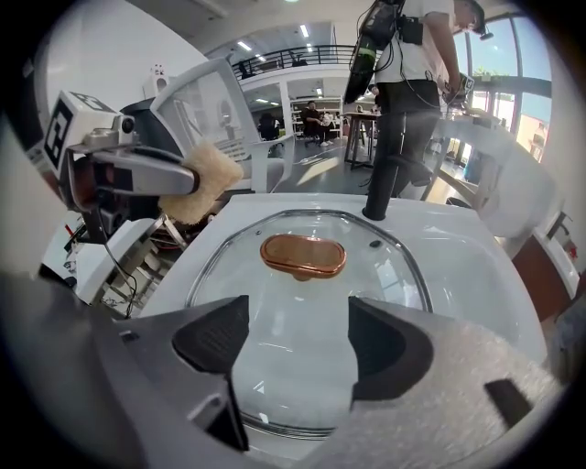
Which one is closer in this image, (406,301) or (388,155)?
(406,301)

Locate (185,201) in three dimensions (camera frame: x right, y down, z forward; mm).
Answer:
(-110, -25, 112)

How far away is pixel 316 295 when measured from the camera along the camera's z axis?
163 millimetres

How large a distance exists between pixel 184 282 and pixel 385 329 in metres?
0.26

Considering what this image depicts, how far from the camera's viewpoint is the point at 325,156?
2.52 meters

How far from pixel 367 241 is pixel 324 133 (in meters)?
4.31

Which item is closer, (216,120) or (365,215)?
(365,215)

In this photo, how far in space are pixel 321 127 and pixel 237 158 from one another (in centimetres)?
399.5

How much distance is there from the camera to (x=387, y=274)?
0.17 m

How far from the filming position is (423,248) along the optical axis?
0.19 metres

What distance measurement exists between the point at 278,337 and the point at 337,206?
0.26m

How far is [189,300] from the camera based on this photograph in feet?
0.49

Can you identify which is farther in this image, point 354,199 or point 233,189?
point 233,189

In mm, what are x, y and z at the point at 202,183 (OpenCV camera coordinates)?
(-88, -41, 110)

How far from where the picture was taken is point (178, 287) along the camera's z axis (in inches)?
6.61

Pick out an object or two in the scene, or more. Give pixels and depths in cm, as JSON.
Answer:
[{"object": "lid", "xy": [301, 301], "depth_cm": 15.8}]

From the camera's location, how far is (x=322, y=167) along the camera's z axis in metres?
2.08

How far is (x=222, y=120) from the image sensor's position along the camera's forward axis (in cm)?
39.5
